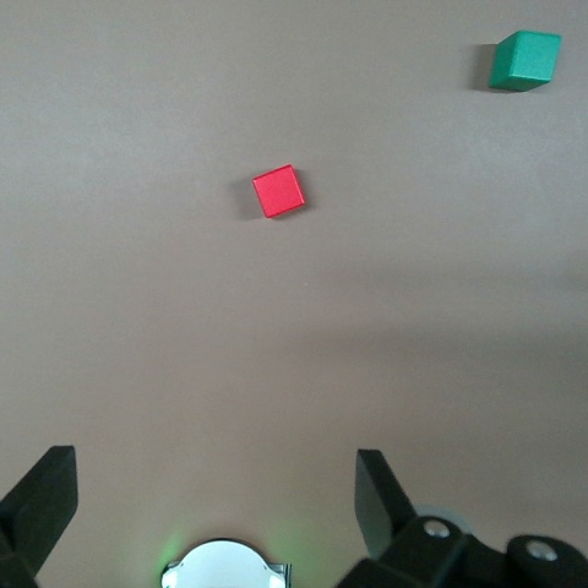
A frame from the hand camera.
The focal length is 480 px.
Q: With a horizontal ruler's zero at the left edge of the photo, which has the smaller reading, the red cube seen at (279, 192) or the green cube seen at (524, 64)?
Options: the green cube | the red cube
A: the red cube
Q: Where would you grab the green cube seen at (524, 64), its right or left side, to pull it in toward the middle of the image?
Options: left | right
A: left
